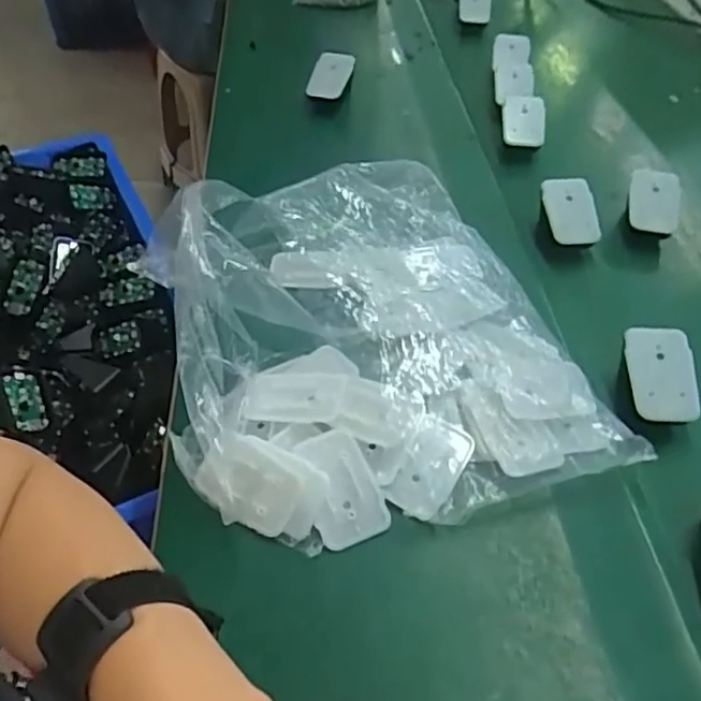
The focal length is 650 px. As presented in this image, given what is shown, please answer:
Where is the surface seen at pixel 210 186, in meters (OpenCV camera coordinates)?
(-0.096, -0.113, 0.448)

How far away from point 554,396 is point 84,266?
20.73 inches

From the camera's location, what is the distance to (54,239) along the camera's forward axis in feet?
2.40

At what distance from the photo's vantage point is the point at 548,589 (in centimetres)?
37.1

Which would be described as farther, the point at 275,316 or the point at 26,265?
the point at 26,265

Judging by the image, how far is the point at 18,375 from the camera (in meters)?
0.63

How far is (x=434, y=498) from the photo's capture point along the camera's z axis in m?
0.41

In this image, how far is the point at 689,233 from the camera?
0.57 metres

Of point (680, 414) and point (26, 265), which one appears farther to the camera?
point (26, 265)

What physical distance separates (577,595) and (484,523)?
64 mm

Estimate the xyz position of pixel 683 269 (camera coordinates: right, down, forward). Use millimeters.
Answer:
(292, -71, 575)

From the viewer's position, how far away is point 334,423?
0.42 m

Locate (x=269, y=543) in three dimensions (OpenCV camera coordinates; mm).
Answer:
(-49, 117, 397)

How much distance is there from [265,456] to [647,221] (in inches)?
15.29

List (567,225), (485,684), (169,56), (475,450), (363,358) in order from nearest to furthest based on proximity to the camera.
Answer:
(485,684)
(475,450)
(363,358)
(567,225)
(169,56)

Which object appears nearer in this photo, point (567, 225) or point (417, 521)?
point (417, 521)

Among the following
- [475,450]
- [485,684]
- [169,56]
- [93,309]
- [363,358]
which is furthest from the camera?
[169,56]

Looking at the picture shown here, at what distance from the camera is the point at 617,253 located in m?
0.59

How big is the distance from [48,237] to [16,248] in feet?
0.12

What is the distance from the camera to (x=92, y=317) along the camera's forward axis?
2.299 feet

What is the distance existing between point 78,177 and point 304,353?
49.7 centimetres

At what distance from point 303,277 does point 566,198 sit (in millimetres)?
233

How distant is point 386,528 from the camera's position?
1.304ft
